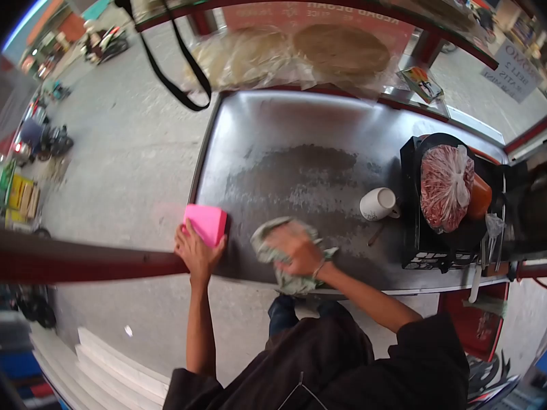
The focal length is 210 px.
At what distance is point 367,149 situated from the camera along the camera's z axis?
61.7 centimetres

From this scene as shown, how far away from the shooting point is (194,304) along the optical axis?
1.374ft

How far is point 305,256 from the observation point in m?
0.517

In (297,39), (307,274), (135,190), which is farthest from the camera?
(135,190)

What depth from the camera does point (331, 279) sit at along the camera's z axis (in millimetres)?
463

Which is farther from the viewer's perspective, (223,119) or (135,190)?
(135,190)

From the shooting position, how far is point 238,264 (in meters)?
0.571

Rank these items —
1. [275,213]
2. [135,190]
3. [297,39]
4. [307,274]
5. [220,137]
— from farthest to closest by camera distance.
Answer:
[135,190]
[220,137]
[275,213]
[307,274]
[297,39]

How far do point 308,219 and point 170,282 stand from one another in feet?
4.912

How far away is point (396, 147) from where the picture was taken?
2.045 ft

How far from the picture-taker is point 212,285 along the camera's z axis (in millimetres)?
1503

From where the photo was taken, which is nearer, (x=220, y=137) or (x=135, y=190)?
(x=220, y=137)

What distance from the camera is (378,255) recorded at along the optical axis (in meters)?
0.537

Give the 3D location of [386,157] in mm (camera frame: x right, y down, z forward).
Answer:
(369, -159, 610)

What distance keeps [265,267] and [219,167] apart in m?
0.334

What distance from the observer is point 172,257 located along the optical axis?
0.475 metres

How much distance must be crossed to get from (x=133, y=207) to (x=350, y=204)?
2095 millimetres

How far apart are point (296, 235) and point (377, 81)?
419 millimetres

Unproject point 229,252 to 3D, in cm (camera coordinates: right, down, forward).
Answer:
(-12.5, 13.2, 57.1)

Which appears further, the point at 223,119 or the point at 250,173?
the point at 223,119

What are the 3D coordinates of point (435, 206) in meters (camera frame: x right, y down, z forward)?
(0.371, 0.001, 0.378)

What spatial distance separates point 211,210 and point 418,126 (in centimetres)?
79.5

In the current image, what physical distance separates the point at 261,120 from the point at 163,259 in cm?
52.2
